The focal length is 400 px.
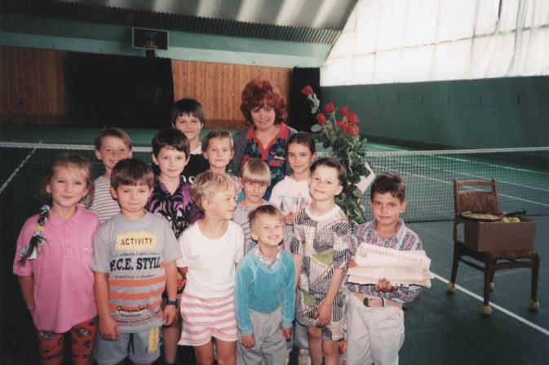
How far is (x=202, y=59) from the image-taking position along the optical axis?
22.9m

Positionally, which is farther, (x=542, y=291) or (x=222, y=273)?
(x=542, y=291)

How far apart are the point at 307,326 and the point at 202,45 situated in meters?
22.0

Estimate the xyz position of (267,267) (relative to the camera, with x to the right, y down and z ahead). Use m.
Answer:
(-0.05, 0.56, 2.64)

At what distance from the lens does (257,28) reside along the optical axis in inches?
878

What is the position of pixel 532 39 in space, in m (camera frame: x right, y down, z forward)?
(8.32, -4.60, 12.98)

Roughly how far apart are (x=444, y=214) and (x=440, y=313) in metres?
4.22

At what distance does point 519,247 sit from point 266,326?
3.01 m

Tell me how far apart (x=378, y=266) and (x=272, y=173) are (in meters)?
1.54

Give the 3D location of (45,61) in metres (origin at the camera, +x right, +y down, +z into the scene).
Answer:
(-11.61, -6.11, 20.38)

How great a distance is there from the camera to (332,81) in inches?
957

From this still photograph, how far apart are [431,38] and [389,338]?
16.8 meters

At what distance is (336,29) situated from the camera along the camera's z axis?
75.6ft

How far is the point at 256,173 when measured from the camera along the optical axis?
3135 millimetres

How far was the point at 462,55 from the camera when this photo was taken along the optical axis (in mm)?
15578

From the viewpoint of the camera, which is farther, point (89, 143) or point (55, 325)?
point (89, 143)

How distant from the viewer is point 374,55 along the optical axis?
2042cm

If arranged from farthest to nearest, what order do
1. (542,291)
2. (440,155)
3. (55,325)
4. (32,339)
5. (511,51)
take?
(440,155)
(511,51)
(542,291)
(32,339)
(55,325)

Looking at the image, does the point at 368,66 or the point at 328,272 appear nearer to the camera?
the point at 328,272

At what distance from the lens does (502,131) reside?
14227 millimetres

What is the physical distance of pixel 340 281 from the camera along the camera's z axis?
2807 mm

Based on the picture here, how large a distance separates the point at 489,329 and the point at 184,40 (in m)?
21.7

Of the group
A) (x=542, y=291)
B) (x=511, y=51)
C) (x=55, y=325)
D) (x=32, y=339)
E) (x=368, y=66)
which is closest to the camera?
(x=55, y=325)
